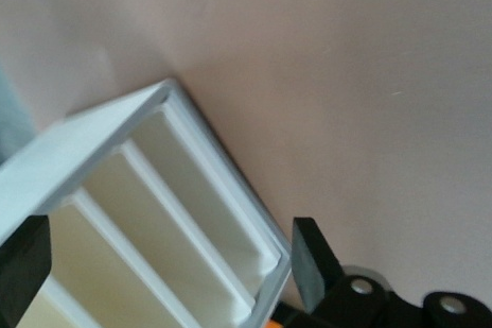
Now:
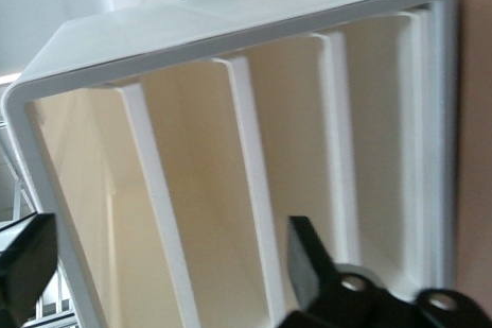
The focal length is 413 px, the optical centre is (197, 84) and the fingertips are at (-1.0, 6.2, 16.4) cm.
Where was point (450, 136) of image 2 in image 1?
[225, 159]
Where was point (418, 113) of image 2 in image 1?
[202, 156]
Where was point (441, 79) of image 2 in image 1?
[200, 130]
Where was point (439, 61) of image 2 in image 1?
[193, 121]
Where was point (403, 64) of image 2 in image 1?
[176, 135]
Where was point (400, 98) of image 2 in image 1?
[189, 152]
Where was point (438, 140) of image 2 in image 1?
[221, 165]
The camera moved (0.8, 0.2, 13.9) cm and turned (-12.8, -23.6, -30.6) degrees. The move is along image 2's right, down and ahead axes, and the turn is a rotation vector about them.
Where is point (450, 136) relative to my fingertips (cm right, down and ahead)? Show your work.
Same point in image 1: (225, 159)
Lens distortion: small
Without the rotation = (225, 159) rotated by (12.8, 23.6, 30.6) degrees = (378, 124)
Parallax in x = 378 - 450 = -72 px
Pixels from centre = 378 - 197 = 181 px
Depth = (focal length * move right - pixels from centre * move ahead) / parallax = (413 * 0.8 - 181 * 13.9) / (-72) = (330.4 - 2515.9) / (-72) = -2185.5 / (-72) = 30.4 cm
Right of the camera ~ 18.8 cm
Down from the camera ~ 3.9 cm
Offset = (right, down, depth) - fingertips = (18.8, 3.9, 30.4) - (-1.0, 6.2, 16.4) = (19.8, -2.3, 14.0) cm
Between the fingers? no
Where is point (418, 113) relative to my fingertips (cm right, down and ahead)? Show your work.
Same point in image 1: (202, 156)
Lens distortion: small
Without the rotation = (202, 156) rotated by (12.8, 23.6, 30.6) degrees = (357, 107)
Parallax in x = 357 - 418 = -61 px
Pixels from centre = 357 - 197 = 160 px
Depth = (focal length * move right - pixels from centre * move ahead) / parallax = (413 * 0.8 - 160 * 13.9) / (-61) = (330.4 - 2224) / (-61) = -1893.6 / (-61) = 31.0 cm
Right of the camera ~ 16.8 cm
Down from the camera ~ 2.2 cm
Offset = (right, down, depth) - fingertips = (16.8, 2.2, 31.0) - (-1.0, 6.2, 16.4) = (17.8, -4.0, 14.6) cm
Between the fingers? no
